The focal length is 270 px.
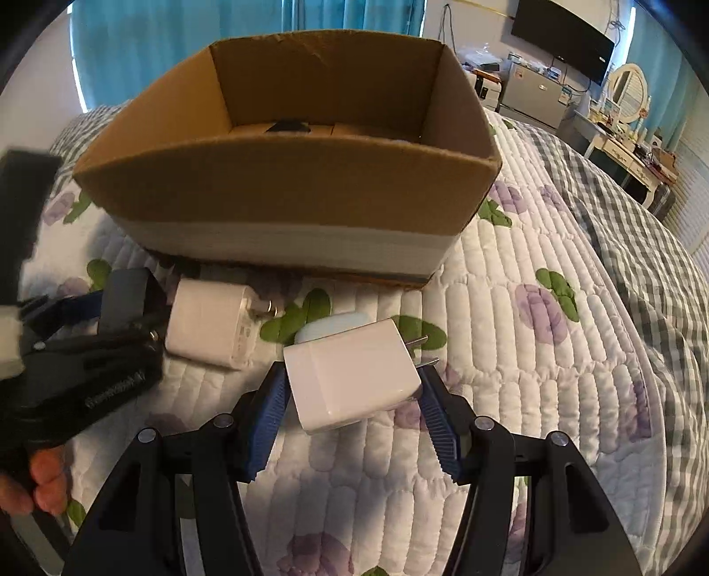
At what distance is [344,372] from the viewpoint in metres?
0.106

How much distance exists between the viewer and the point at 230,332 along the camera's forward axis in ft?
0.462

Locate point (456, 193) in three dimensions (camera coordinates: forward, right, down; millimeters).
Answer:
(93, 38, -39)

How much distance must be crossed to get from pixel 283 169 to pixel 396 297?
113 mm

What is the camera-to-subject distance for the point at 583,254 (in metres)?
0.176

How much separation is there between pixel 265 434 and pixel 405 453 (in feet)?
0.276

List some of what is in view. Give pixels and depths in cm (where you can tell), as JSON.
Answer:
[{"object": "pale earbud case", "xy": [333, 326]}, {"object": "white plug adapter", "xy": [352, 377], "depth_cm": 10.5}]

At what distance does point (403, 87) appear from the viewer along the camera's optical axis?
0.194 meters

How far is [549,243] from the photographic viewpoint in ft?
0.611

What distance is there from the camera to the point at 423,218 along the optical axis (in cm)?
10.8

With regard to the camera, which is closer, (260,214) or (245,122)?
(260,214)

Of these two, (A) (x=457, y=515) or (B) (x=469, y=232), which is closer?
(A) (x=457, y=515)

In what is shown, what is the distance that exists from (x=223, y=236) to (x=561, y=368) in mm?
211

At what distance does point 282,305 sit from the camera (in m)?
0.172

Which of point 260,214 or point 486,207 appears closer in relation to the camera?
point 260,214

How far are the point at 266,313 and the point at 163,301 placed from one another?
3.24 inches

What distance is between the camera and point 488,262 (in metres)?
0.176

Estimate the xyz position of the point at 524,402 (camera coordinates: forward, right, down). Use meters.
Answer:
(0.127, 0.098, 0.060)
